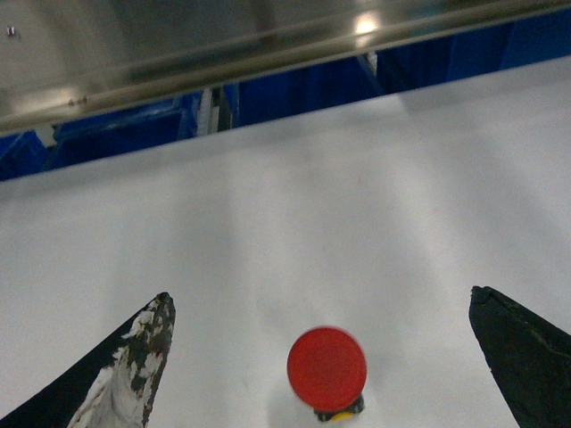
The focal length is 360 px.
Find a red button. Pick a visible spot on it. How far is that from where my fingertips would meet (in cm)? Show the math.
Where the fingertips would meet: pixel (324, 303), depth ~ 10.0 cm
Red button: pixel (326, 367), depth ~ 17.1 cm
Ahead = object depth - fingertip depth = 17.1 - 10.0 = 7.1 cm
Right of the fingertips ~ 0.7 cm
Down from the fingertips ~ 4.7 cm
Total distance = sqrt(ahead**2 + right**2 + down**2) = sqrt(7.1**2 + 0.7**2 + 4.7**2) = 8.5 cm
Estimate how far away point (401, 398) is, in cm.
22.4
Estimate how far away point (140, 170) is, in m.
0.380
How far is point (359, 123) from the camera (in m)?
0.368
